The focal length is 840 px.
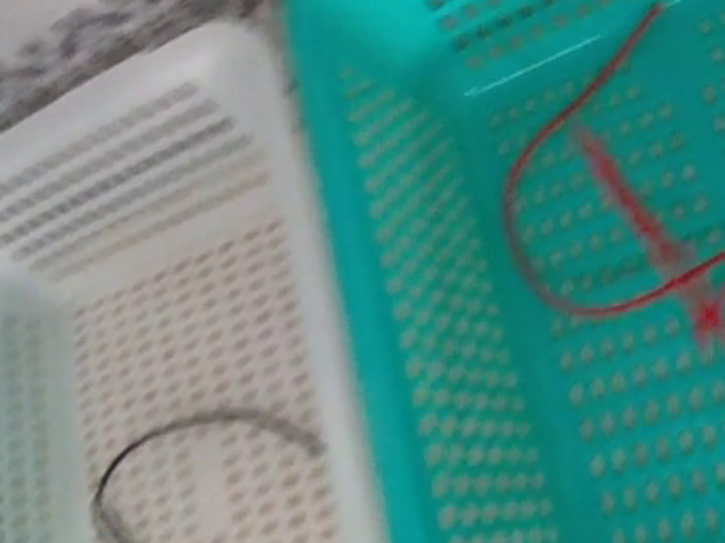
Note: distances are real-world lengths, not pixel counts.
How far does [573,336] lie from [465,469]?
3.65 inches

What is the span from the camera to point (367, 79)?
0.355 meters

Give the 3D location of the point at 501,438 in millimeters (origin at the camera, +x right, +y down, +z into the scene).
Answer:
(54, 65, 324)

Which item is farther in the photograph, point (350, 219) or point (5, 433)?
point (5, 433)

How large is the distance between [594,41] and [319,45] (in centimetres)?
13.2

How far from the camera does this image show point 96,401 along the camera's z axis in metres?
0.471

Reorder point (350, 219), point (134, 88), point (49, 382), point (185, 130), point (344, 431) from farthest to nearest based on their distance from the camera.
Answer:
point (49, 382)
point (185, 130)
point (134, 88)
point (350, 219)
point (344, 431)

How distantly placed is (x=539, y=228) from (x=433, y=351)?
98mm

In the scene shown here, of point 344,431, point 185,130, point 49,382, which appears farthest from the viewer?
point 49,382

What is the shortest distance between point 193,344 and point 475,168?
17.7 cm

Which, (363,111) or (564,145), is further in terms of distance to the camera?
(564,145)

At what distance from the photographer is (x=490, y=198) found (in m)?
0.388

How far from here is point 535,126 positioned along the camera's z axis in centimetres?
38.9

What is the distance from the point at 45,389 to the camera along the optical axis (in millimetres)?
478

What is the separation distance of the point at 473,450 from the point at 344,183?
10.8 centimetres

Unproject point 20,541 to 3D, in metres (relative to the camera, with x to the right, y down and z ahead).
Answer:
(-0.181, 0.143, 0.431)

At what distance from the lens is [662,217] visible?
0.351m

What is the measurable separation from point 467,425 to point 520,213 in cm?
11.8

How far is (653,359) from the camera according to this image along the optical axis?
33.8 cm

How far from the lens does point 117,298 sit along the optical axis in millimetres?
483

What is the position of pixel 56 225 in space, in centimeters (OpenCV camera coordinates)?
(-16.8, -2.5, 45.4)

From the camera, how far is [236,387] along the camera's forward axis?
42.7 cm
